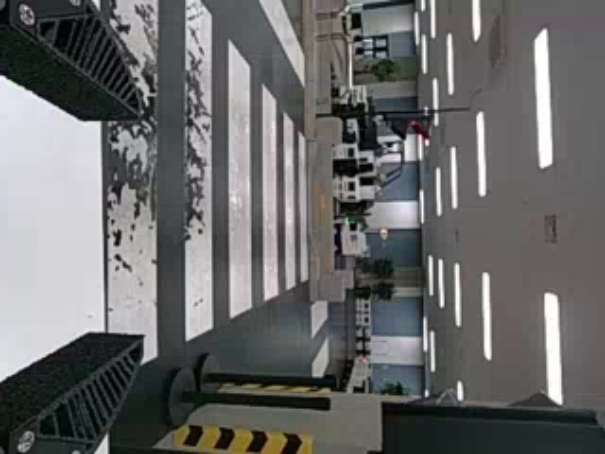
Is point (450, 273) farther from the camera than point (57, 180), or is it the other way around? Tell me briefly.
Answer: Point (450, 273), by depth.
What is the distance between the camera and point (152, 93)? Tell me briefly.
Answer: Around 2.2 m.
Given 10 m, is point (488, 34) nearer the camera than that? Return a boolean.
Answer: True
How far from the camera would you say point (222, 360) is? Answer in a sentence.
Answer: It's about 3.0 m away.
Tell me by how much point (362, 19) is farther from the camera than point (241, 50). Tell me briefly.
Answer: Around 9.9 m deeper.
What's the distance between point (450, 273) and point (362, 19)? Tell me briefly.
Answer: Straight line: 9.1 m.
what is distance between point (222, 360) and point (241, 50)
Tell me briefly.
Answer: Estimated: 2.6 m.
